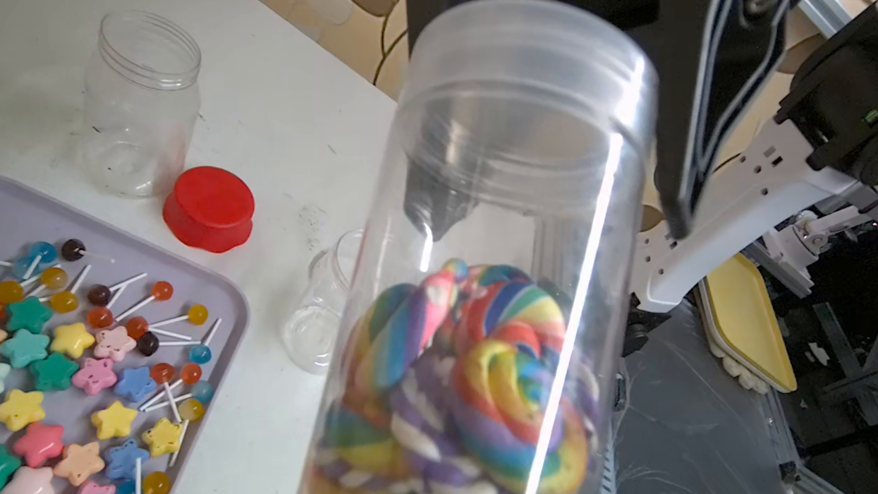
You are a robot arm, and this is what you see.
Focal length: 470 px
the jar seen at (x=141, y=100) camera distance	333 mm.
viewer distance to the red lid seen at (x=211, y=206)	407 mm.
the jar seen at (x=141, y=100) actual length	136 mm.
